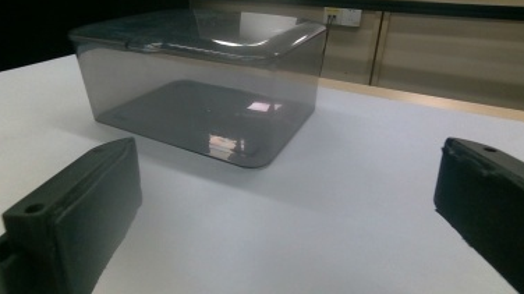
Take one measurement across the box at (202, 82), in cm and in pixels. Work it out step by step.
Actual span ≈ 25.6 cm
Edges: (80, 65), (315, 98)
Span in pixels = √((315 - 80)² + (98 - 65)²) = 237 px
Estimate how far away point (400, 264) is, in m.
0.185
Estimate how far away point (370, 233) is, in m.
0.206
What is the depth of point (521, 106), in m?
1.268
